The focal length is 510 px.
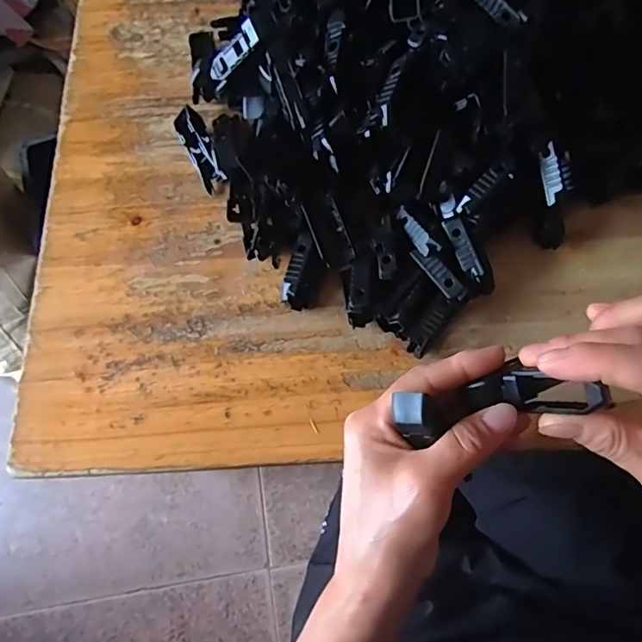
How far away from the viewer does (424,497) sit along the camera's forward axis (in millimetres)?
211

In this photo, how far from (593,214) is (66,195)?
0.376m

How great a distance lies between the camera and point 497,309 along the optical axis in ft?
1.083

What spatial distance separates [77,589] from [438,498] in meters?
1.021

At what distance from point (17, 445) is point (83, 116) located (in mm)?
248

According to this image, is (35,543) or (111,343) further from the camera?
(35,543)

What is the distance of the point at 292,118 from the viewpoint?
0.331 m

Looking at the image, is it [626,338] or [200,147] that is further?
[200,147]

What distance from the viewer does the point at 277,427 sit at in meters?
0.313

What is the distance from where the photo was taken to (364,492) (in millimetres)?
231

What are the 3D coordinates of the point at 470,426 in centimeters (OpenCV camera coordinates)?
(6.8, 4.8, 22.5)

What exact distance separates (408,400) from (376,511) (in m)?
0.052

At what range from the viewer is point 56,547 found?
1022 mm

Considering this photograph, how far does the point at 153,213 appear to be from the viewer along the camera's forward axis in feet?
1.228

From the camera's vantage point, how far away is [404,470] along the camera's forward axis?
22.2cm

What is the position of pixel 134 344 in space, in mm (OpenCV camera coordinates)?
(-122, 16, 342)

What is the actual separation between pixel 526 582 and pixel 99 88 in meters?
0.504

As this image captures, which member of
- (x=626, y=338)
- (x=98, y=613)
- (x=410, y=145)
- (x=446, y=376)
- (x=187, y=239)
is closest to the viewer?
(x=626, y=338)

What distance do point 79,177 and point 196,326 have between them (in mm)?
152

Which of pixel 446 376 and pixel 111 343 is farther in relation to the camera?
pixel 111 343

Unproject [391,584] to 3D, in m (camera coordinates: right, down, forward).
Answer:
(0.032, 0.117, 0.219)

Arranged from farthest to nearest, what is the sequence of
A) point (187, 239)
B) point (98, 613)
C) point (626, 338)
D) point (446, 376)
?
point (98, 613) → point (187, 239) → point (446, 376) → point (626, 338)

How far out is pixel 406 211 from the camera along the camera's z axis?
333 mm
